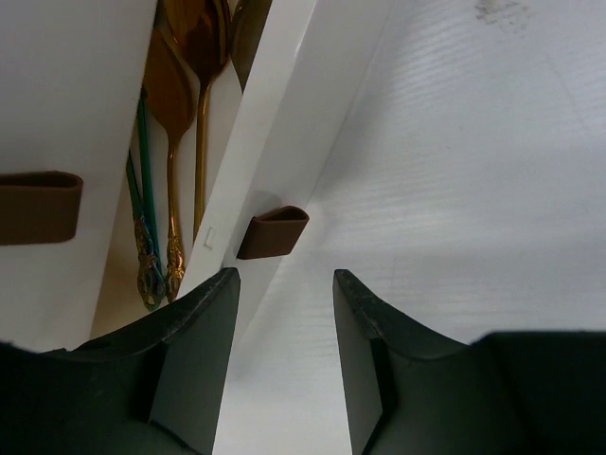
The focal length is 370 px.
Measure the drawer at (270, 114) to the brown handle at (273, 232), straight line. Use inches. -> roughly 1.9in
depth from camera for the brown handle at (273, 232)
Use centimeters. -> roughly 15.2cm
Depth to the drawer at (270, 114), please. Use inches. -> roughly 4.9in
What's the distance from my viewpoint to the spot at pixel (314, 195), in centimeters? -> roughly 19.8cm
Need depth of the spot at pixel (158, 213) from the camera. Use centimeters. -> roughly 22.3cm
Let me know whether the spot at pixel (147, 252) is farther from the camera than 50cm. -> no
